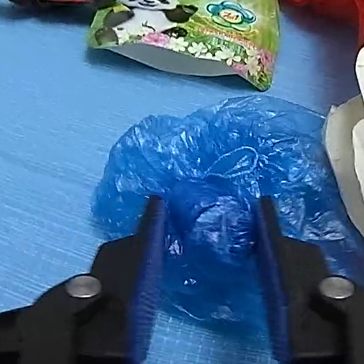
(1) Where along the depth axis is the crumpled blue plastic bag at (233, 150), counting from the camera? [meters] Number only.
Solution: 0.138
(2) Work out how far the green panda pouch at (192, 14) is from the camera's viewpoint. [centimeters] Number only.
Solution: 19.8
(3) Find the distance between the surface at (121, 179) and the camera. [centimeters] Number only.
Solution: 13.7
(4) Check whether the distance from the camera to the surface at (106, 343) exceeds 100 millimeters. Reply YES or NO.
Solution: NO
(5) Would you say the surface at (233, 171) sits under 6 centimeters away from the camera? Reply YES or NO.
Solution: NO
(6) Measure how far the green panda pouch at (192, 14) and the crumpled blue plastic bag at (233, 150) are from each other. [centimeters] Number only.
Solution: 9.6
